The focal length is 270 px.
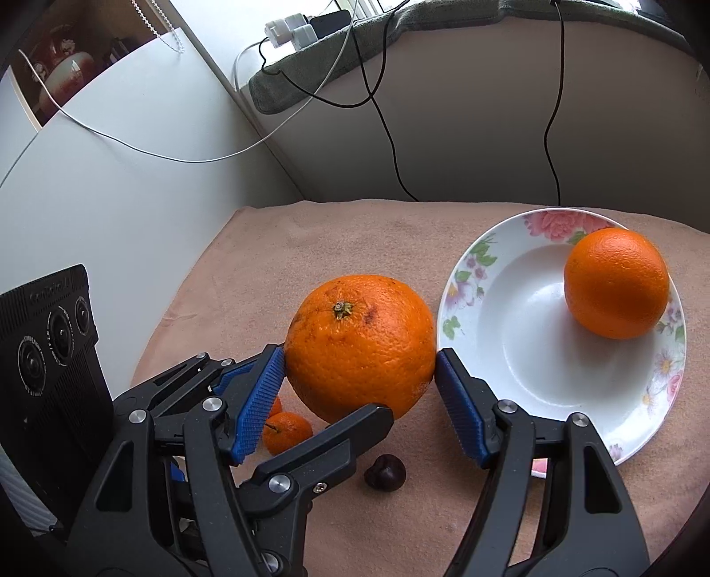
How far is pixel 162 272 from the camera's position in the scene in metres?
0.359

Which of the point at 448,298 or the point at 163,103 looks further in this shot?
the point at 163,103

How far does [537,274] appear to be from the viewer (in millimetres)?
165

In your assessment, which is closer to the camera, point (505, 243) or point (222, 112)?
point (505, 243)

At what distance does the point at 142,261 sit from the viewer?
327 mm

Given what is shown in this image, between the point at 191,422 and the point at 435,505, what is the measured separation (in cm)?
14.4

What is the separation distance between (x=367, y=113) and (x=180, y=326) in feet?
1.355

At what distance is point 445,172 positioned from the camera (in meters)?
0.372

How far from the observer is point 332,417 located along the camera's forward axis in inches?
4.05

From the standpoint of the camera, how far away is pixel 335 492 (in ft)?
0.471

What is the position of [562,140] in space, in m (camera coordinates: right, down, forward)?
(0.258, -0.176, 0.236)

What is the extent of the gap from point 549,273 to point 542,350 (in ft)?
0.187

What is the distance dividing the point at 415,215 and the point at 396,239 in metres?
0.035

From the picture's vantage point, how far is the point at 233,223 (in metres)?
0.438

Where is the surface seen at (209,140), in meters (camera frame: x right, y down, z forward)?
(-0.260, -0.247, 0.387)

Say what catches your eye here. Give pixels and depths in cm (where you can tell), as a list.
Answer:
- mandarin [286, 433]: 15.9 cm
- flowered plate [510, 337]: 15.7 cm
- smaller orange [617, 284]

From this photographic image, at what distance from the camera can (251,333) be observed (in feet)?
0.883

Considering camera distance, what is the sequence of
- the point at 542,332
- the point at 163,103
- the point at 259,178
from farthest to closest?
the point at 259,178 > the point at 163,103 > the point at 542,332
